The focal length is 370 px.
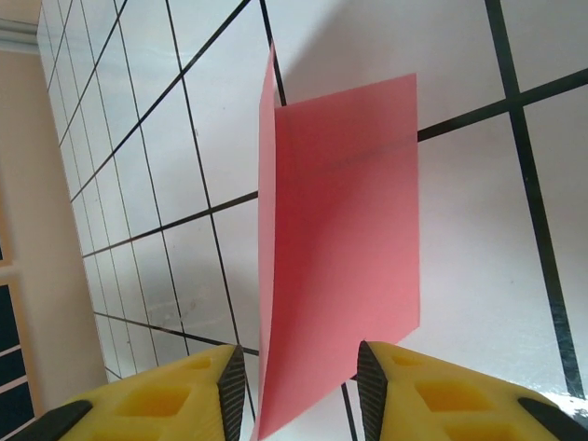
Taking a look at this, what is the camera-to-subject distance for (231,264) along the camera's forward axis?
0.251m

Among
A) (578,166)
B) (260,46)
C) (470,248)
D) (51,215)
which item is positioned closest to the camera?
(578,166)

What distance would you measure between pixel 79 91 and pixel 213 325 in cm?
39.2

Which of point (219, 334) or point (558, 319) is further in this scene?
point (219, 334)

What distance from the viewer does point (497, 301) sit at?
121 mm

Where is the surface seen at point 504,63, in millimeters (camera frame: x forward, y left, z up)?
(109, -63, 47)

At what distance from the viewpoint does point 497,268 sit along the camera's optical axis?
4.72 inches

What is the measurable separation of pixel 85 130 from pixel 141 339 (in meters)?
0.287

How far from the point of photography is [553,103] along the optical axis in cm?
10.2

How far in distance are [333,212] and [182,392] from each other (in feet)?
0.379

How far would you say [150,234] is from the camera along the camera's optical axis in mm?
362

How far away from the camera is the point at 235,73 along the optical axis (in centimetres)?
21.4

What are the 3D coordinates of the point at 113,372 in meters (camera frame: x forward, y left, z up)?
(0.607, 0.303, -0.254)

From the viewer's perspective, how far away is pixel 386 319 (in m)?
0.155

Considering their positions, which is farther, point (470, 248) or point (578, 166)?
point (470, 248)

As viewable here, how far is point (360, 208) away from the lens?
15.7 cm

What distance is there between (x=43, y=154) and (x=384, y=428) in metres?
0.774

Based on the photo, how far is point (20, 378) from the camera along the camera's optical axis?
0.598m

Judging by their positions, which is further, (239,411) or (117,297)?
(117,297)

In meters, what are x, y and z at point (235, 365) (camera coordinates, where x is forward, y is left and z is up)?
(0.086, 0.014, -0.034)

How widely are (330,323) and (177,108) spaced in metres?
0.195

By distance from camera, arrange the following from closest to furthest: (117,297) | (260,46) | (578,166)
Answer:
(578,166)
(260,46)
(117,297)
